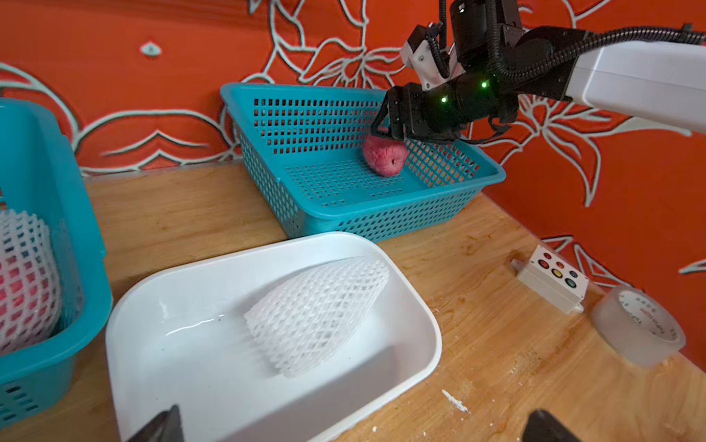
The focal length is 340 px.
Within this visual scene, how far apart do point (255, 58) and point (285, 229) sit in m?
0.234

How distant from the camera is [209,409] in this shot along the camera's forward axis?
0.263m

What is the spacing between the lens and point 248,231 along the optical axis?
1.382 feet

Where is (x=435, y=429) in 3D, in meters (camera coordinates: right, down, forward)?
(0.075, 0.178, 0.306)

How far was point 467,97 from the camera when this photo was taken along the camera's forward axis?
1.370ft

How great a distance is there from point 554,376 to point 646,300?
0.706ft

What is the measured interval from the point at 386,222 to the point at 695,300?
0.521 meters

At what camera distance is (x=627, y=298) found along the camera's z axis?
47.5 centimetres

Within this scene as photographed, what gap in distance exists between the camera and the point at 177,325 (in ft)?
0.953

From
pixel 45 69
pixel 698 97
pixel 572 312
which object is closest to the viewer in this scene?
pixel 698 97

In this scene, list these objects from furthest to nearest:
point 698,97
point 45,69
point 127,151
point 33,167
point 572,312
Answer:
point 572,312, point 127,151, point 45,69, point 33,167, point 698,97

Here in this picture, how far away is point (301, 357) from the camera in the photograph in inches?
10.96

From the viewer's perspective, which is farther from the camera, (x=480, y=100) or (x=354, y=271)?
(x=480, y=100)

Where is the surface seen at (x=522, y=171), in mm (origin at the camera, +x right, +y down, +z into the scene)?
(349, -94, 706)

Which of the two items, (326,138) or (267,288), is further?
(326,138)

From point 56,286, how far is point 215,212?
194mm

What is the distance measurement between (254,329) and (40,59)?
0.332 metres

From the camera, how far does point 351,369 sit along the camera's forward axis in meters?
0.325

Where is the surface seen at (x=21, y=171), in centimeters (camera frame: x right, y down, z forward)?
(-30.2, -4.2, 31.7)

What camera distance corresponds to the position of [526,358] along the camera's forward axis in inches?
15.76

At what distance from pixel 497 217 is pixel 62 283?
611 millimetres

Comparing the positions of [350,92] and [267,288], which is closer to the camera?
[267,288]

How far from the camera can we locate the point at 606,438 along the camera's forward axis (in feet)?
1.146
